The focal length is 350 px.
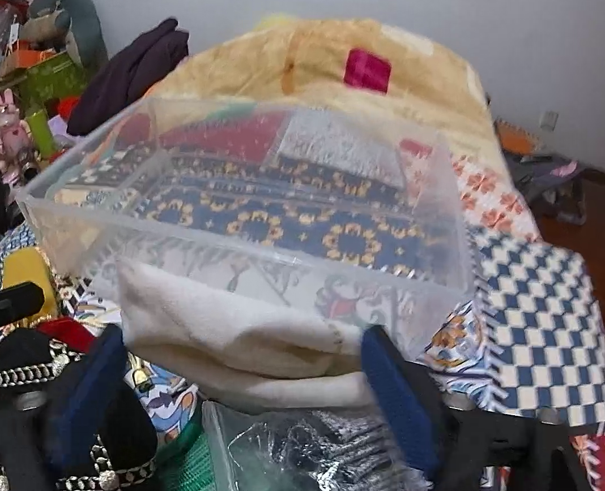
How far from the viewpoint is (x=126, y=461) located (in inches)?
3.79

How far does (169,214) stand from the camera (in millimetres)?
268

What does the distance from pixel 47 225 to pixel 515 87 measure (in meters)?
1.68

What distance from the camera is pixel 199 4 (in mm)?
1222

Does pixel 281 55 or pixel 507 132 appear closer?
pixel 281 55

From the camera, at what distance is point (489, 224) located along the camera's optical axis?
363mm

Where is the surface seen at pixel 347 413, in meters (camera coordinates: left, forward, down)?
(-0.020, 0.126, 0.065)

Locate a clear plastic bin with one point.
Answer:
[252,217]

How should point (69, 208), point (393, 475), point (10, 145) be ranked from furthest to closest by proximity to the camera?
point (10, 145), point (69, 208), point (393, 475)

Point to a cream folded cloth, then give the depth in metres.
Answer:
(247,347), 0.101 metres

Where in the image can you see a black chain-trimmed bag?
(49,375)

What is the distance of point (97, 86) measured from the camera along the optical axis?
0.70 metres

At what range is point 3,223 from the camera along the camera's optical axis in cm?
55.6

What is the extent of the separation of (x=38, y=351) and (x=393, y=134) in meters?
0.26

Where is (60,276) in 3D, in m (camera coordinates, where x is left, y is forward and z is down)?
(0.179, 0.216, 0.024)

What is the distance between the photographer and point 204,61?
2.220 ft

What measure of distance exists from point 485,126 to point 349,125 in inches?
18.50

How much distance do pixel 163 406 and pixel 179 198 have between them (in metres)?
0.18

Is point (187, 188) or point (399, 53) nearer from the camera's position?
point (187, 188)

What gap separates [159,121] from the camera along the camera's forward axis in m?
0.28
